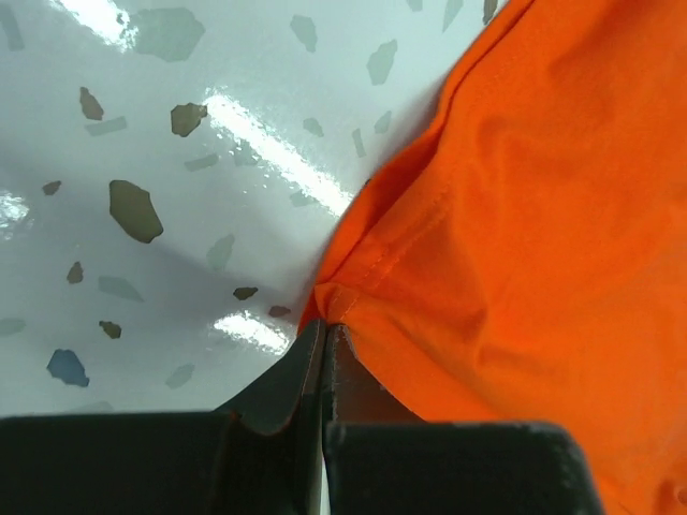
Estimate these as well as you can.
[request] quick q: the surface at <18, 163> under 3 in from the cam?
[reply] No
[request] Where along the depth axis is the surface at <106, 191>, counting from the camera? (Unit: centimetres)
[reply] 12.4 cm
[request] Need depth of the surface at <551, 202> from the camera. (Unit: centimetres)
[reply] 21.6 cm
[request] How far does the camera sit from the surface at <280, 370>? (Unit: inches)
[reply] 3.8 in
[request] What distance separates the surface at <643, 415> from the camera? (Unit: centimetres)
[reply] 31.4 cm
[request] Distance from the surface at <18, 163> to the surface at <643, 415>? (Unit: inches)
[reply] 15.7 in
